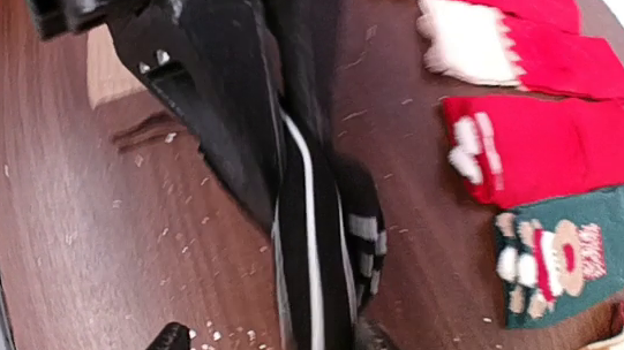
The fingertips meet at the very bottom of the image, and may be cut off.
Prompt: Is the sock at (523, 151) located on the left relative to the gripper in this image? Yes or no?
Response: No.

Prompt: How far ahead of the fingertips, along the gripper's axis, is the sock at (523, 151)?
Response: ~6.0 in.

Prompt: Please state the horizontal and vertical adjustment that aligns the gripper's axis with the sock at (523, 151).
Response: 7.3 in to the right and 0.9 in down.

